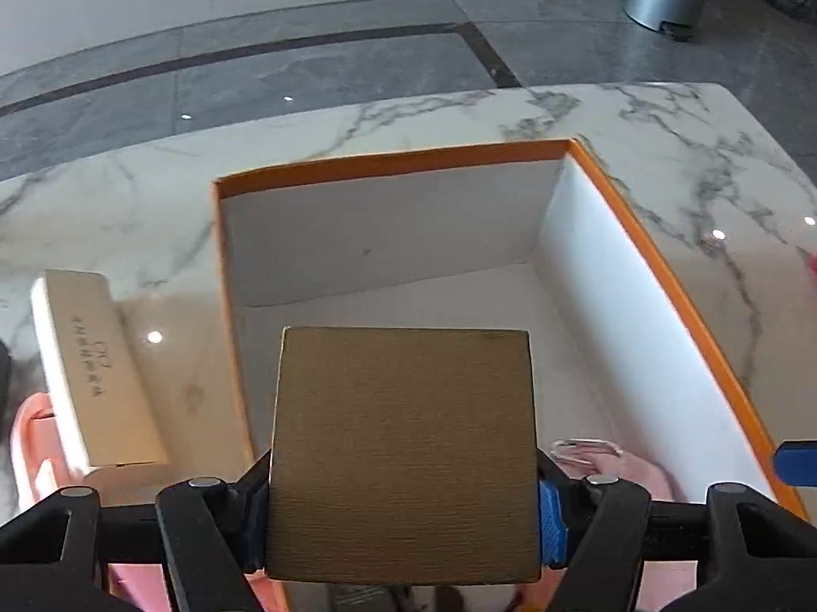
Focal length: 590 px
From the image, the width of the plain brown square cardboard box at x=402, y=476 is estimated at 0.054 metres.
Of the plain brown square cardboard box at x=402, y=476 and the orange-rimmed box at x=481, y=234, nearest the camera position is the plain brown square cardboard box.
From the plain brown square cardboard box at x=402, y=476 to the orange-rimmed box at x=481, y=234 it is 0.286 metres.
